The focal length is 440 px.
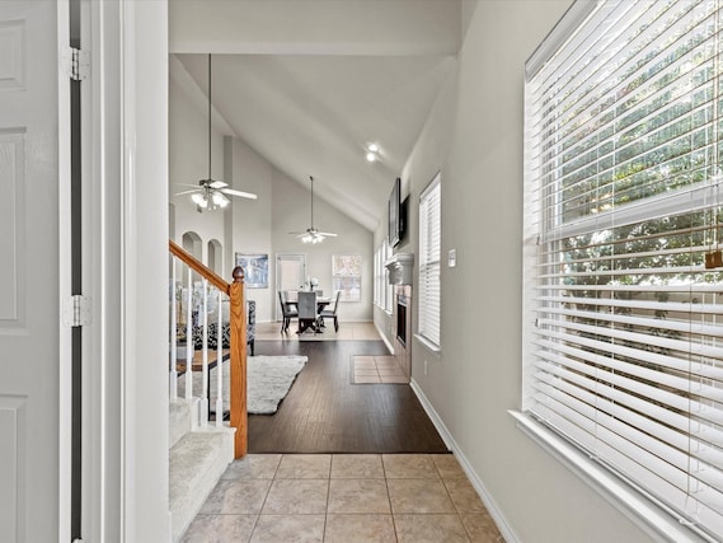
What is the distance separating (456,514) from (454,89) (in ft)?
8.13

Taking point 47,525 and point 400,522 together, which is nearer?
point 47,525

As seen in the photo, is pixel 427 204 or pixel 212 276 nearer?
pixel 212 276

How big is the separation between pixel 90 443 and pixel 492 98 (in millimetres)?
2203

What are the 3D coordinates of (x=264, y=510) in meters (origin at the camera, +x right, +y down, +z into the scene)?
(-0.47, 1.16, 2.11)

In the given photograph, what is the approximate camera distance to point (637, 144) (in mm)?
1149

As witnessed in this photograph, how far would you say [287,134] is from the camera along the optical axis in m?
7.18

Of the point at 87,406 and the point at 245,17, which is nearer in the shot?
the point at 87,406

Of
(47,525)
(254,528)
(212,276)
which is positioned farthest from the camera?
(212,276)

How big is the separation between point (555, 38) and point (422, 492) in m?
2.13

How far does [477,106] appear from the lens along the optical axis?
2.37m

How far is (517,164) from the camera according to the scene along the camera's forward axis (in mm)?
1825

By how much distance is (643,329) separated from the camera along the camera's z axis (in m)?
1.14

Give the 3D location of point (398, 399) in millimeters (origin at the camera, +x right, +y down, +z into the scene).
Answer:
(336, 1177, 4019)

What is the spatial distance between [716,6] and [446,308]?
91.1 inches

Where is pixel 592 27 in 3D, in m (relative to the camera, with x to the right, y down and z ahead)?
(0.69, -0.73, 1.32)

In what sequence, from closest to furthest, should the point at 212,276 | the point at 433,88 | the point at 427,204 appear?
the point at 212,276 → the point at 433,88 → the point at 427,204

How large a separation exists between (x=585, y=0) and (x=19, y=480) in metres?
2.31

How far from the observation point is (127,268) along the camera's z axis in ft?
4.86

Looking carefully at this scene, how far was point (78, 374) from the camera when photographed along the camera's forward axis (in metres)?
1.47

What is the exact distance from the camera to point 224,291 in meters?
2.67

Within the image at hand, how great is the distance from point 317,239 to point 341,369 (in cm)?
505

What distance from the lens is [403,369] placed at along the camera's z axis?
5.17 metres
